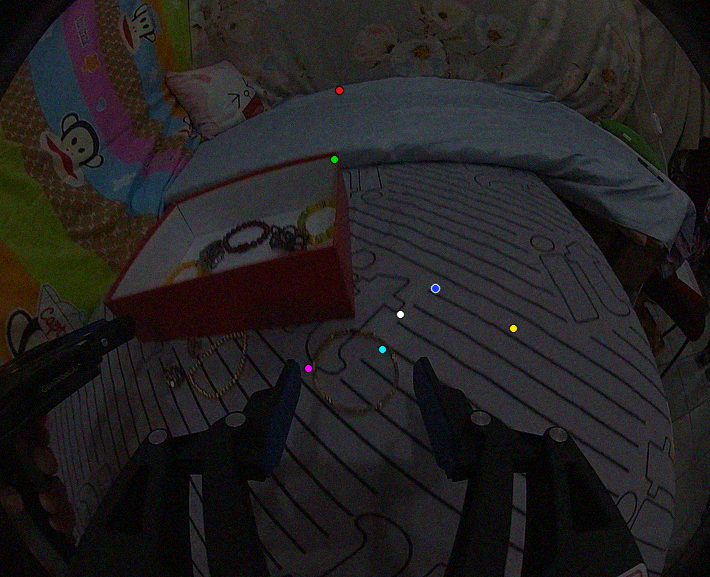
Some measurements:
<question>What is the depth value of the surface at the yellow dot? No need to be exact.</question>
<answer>roughly 170 mm</answer>
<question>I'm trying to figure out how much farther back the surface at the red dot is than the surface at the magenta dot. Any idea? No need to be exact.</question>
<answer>roughly 657 mm</answer>
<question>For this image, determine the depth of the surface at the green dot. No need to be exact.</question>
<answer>roughly 281 mm</answer>
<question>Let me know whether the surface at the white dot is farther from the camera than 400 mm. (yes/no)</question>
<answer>no</answer>
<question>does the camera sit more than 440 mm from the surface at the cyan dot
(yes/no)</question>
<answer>no</answer>
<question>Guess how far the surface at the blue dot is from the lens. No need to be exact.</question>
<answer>roughly 206 mm</answer>
